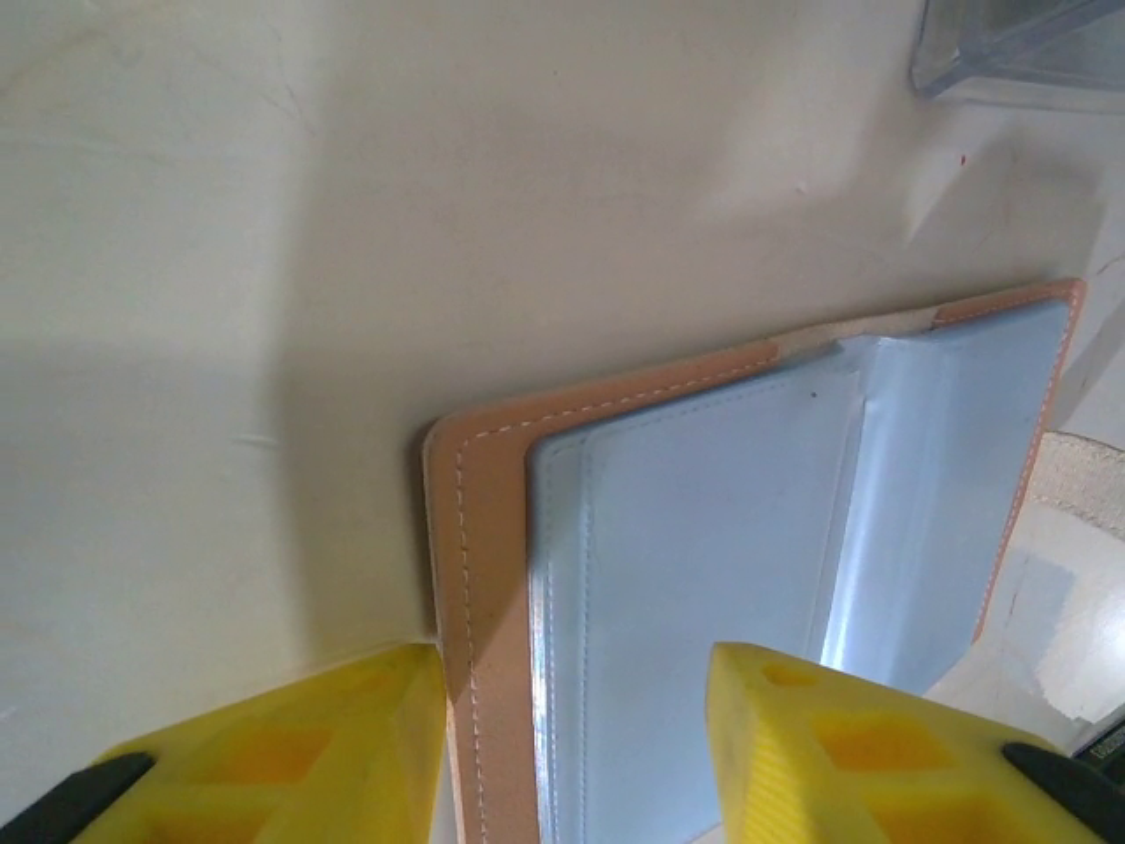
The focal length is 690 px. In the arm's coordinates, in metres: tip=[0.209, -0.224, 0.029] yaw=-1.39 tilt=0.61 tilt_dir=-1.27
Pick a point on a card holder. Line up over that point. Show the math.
Card holder: at (704, 528)
Where the gripper would land: (543, 646)
Error right in the image: about 0.028 m
Error up in the image: about 0.012 m
Image right, in the arm's axes = (cos(yaw), sin(yaw)) = (cos(-1.39), sin(-1.39)) = (0.180, -0.984)
Image up, in the arm's axes = (-sin(yaw), cos(yaw)) = (0.984, 0.180)
Move = error right * image right + error up * image up = 0.028 * (0.180, -0.984) + 0.012 * (0.984, 0.180) = (0.017, -0.025) m
New position = tip + move = (0.209, -0.224) + (0.017, -0.025) = (0.226, -0.249) m
Length of the move = sqrt(0.017^2 + (-0.025)^2) = 0.030 m
Lined up already (within 0.02 m)? 0.030 >= 0.02, so no
